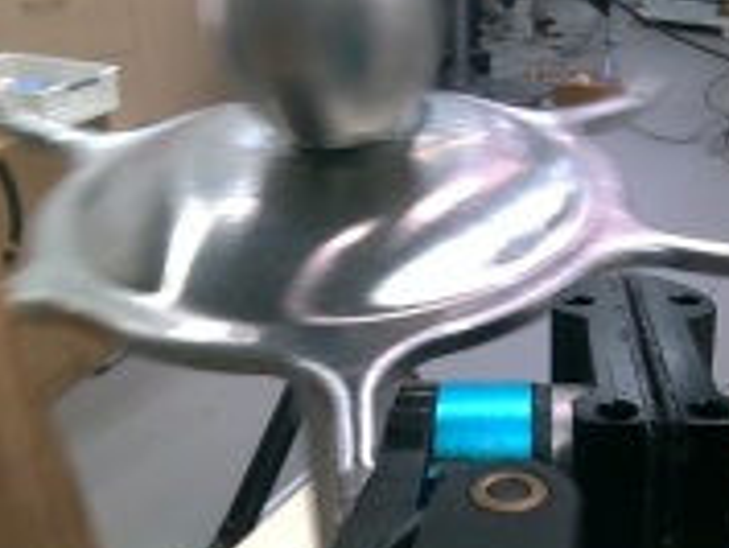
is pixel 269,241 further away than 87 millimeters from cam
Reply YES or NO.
YES

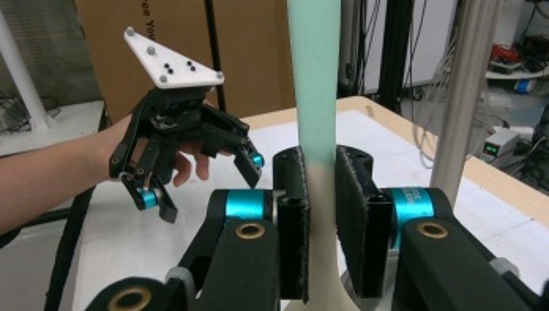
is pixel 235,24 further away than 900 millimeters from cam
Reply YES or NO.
YES

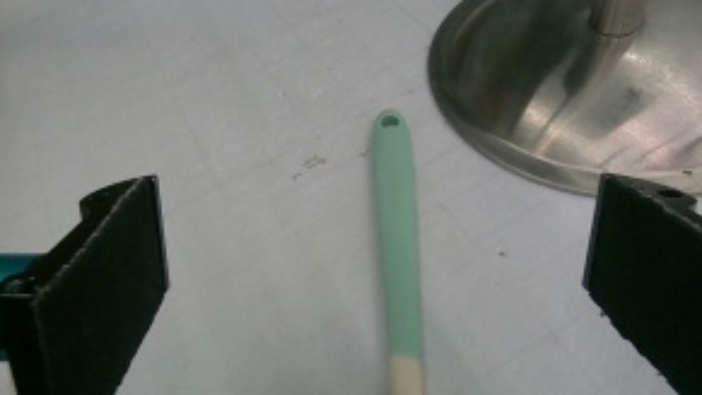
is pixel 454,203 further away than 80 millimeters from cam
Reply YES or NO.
YES

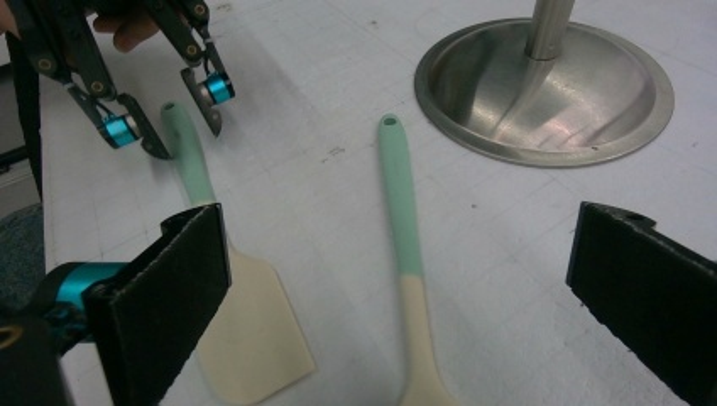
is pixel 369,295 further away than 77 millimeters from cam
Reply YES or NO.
YES

